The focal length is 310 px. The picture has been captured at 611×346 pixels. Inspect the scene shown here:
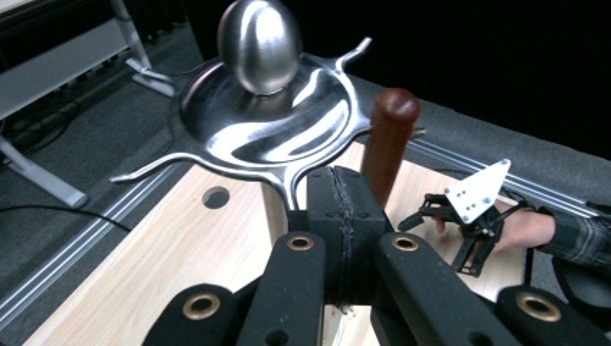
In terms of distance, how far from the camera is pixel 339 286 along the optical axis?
82mm

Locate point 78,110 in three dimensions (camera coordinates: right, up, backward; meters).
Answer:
(-1.236, 0.342, -1.688)

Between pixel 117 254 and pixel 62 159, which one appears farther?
pixel 62 159

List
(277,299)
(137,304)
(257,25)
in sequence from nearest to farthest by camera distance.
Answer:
(277,299) → (257,25) → (137,304)

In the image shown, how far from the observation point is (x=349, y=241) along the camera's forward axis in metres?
0.080

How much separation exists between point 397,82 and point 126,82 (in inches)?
60.56

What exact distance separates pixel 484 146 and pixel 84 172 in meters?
1.888

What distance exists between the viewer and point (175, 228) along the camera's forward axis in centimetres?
53.3

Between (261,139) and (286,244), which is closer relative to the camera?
(286,244)

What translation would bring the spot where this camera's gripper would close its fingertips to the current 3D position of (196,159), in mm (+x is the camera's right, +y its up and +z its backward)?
(-51, 13, -4)

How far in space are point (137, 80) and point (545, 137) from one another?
210.4 centimetres

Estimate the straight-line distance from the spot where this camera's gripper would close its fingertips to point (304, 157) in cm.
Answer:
1.6

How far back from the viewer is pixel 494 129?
1555 mm

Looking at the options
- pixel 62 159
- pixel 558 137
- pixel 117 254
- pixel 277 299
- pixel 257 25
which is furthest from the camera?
pixel 62 159

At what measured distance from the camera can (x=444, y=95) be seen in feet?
4.450

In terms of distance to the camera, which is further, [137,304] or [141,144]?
[141,144]

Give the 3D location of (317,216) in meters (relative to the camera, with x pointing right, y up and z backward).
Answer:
(0.003, -0.011, -0.081)

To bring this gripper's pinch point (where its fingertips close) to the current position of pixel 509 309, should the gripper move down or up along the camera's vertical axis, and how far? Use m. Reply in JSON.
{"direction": "down", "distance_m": 0.017}

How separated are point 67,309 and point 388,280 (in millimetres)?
560

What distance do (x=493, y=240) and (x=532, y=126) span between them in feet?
3.676

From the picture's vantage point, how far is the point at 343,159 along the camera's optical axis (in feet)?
2.064

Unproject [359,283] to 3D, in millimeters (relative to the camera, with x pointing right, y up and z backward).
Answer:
(14, -29, -82)

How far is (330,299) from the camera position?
83 millimetres

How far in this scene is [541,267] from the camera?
1.151 meters

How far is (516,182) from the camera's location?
1356 millimetres

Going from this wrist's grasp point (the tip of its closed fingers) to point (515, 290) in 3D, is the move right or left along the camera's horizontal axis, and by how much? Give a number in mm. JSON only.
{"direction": "right", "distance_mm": 30}

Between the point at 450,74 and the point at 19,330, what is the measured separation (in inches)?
71.92
